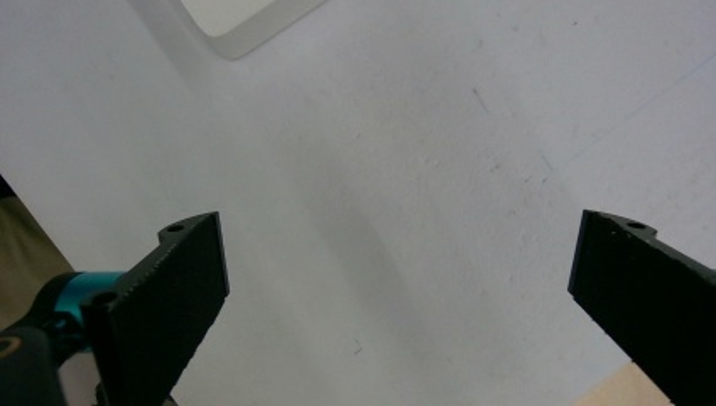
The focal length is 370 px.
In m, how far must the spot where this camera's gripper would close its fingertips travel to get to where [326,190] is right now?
0.094

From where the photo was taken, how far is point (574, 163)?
21.0 cm

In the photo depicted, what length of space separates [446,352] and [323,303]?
7.6cm

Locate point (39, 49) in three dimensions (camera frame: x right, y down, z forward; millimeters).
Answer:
(-167, -80, 192)

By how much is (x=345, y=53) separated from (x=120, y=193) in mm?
143

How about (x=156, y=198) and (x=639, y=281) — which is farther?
(x=156, y=198)

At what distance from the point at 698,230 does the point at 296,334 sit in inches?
9.52

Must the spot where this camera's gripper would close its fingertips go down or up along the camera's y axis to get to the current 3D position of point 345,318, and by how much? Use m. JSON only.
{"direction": "down", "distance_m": 0.058}

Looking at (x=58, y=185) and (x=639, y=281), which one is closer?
(x=639, y=281)

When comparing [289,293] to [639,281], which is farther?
[289,293]

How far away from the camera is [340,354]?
20.5 cm

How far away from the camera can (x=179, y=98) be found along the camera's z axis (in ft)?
0.644

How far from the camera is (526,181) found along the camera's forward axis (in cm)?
20.8

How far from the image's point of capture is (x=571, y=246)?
0.692 feet

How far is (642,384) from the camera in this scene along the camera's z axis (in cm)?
21.9

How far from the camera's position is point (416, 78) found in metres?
0.203

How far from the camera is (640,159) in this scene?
212 millimetres

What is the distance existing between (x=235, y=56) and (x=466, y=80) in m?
0.127

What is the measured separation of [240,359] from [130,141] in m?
0.133

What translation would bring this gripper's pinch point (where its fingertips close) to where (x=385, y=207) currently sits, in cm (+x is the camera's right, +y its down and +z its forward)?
(0.7, -0.4, 9.2)

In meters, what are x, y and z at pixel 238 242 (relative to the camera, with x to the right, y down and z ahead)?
(-0.065, 0.022, 0.200)

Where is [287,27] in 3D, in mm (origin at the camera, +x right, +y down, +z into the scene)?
(-38, -94, 198)

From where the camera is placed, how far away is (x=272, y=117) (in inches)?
7.85

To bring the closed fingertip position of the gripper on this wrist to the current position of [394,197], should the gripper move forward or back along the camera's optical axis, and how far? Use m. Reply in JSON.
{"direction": "forward", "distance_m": 0.092}

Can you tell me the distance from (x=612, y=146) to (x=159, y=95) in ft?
0.837
